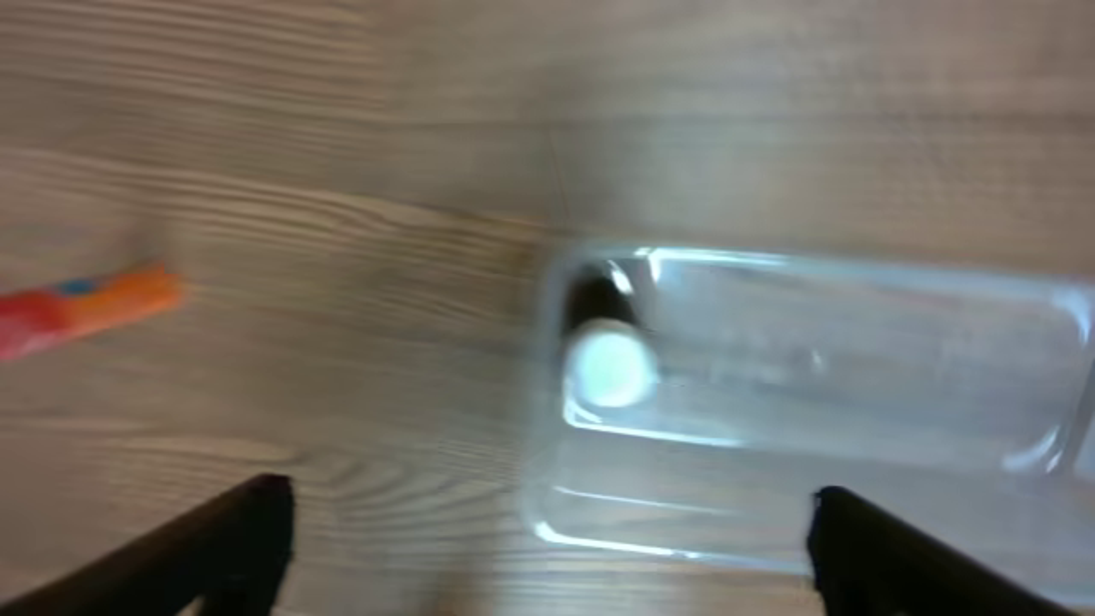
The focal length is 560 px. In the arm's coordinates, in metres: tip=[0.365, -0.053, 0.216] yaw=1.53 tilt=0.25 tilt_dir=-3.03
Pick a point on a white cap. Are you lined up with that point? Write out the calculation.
White cap: pixel (609, 356)
Going straight down, the gripper lands at: (564, 288)
Offset right in the image: about 0.018 m
Offset up in the image: about -0.005 m
Image right, in the arm's axes = (cos(yaw), sin(yaw)) = (cos(1.53), sin(1.53)) = (0.041, 0.999)
Image up, in the arm's axes = (-sin(yaw), cos(yaw)) = (-0.999, 0.041)
Move = offset right * image right + offset up * image up = 0.018 * (0.041, 0.999) + (-0.005) * (-0.999, 0.041) = (0.006, 0.018) m
New position = tip + move = (0.365, -0.053) + (0.006, 0.018) = (0.371, -0.035) m
Length of the move = sqrt(0.006^2 + 0.018^2) = 0.019 m
Lined up (within 0.02 m)? 0.019 < 0.02, so yes
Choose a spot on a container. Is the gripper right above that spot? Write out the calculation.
Container: pixel (880, 379)
Going straight down, the gripper lands at: (564, 288)
Offset right in the image: about 0.181 m
Offset up in the image: about -0.049 m
Image right, in the arm's axes = (cos(yaw), sin(yaw)) = (cos(1.53), sin(1.53)) = (0.041, 0.999)
Image up, in the arm's axes = (-sin(yaw), cos(yaw)) = (-0.999, 0.041)
Move = offset right * image right + offset up * image up = 0.181 * (0.041, 0.999) + (-0.049) * (-0.999, 0.041) = (0.056, 0.179) m
New position = tip + move = (0.365, -0.053) + (0.056, 0.179) = (0.421, 0.126) m
Length of the move = sqrt(0.056^2 + 0.179^2) = 0.188 m
Lined up (within 0.02 m)? 0.188 >= 0.02, so no
